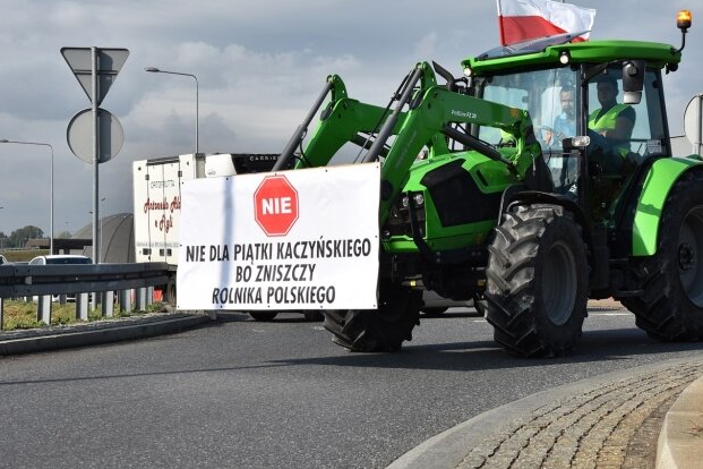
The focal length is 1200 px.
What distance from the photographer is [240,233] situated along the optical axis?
11.0 m

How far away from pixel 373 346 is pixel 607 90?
11.7 ft

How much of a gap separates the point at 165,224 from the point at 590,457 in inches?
829

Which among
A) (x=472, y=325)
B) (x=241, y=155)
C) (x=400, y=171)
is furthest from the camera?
(x=241, y=155)

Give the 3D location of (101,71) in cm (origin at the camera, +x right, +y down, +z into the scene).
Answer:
(-338, -220, 1622)

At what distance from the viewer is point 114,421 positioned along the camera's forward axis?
730 centimetres

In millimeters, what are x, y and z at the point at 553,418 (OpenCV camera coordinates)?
(1165, 1064, 6887)

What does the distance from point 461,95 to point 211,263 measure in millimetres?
2813

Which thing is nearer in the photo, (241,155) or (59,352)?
(59,352)

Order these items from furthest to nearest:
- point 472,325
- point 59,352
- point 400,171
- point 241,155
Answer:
point 241,155, point 472,325, point 59,352, point 400,171

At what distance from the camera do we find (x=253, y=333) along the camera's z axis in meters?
15.3

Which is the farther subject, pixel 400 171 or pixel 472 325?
pixel 472 325

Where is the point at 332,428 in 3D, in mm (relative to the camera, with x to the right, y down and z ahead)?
(-113, 1142, 7018)

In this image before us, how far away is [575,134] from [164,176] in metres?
14.9

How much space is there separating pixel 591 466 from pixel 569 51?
7379mm

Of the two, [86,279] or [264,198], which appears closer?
[264,198]

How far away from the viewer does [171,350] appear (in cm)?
1261

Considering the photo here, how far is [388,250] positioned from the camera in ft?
35.6

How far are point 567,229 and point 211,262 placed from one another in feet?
10.9

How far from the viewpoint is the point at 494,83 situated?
41.3 ft

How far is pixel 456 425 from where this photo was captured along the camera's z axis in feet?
23.5

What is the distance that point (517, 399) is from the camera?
8250 mm

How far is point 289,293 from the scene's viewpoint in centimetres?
1060
